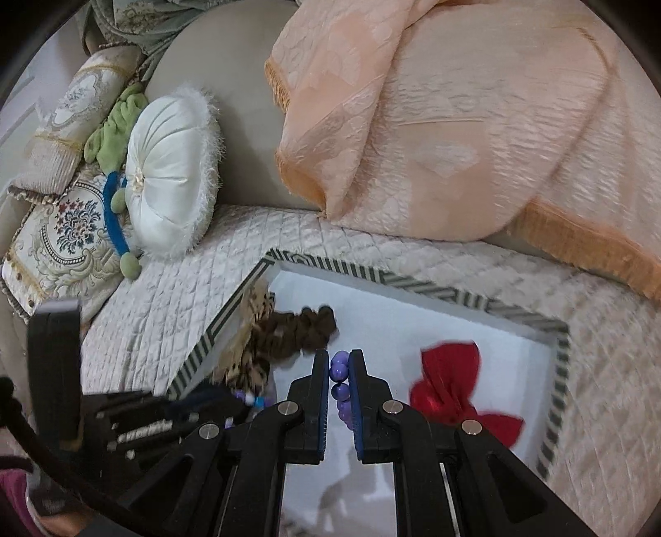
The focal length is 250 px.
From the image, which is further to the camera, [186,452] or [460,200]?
[460,200]

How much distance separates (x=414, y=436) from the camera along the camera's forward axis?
2.37 inches

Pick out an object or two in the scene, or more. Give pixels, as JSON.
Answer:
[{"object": "purple bead bracelet", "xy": [340, 372]}]

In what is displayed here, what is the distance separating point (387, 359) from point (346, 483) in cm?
11.1

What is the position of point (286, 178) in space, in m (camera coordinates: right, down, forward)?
(-0.061, -0.153, 0.313)

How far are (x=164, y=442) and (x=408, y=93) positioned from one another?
34.6cm

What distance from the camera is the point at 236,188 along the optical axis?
0.496 metres

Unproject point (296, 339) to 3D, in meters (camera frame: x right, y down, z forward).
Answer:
(-0.034, 0.043, 0.233)

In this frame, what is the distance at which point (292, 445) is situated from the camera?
0.208 feet

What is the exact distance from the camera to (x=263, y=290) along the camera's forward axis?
27.2cm

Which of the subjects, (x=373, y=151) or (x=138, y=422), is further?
(x=373, y=151)

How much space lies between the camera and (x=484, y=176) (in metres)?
0.187

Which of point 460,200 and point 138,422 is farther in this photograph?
point 460,200

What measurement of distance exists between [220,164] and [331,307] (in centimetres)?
41.3

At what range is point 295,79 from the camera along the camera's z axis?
0.810 ft

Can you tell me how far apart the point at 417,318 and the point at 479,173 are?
0.152 meters

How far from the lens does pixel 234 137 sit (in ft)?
1.278

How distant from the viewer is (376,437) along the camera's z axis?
0.066 meters
